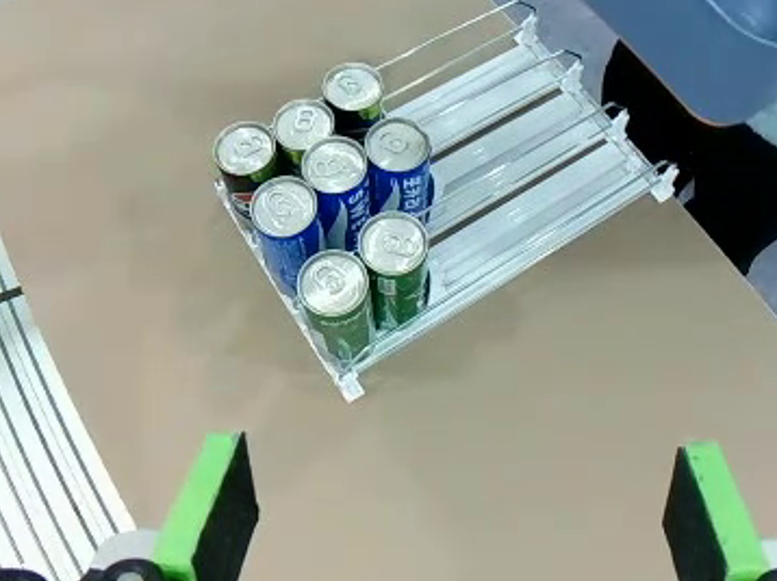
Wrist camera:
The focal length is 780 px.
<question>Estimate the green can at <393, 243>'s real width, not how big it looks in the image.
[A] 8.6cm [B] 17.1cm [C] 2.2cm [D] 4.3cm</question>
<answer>D</answer>
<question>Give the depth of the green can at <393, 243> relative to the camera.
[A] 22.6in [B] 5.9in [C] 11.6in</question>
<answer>A</answer>
